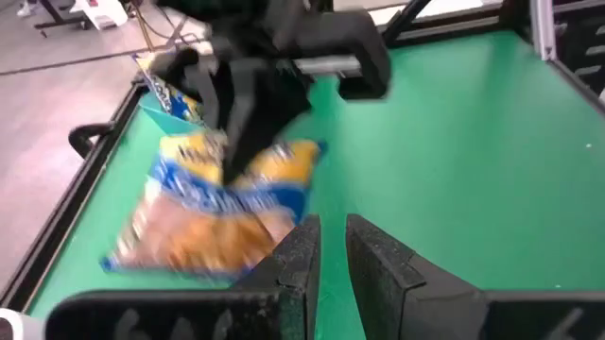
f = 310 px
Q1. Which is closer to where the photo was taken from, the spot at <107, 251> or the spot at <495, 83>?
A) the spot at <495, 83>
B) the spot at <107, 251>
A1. B

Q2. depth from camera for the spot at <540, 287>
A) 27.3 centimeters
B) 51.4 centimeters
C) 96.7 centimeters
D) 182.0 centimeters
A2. A

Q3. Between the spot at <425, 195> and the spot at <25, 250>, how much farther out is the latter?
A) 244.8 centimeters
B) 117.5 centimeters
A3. B

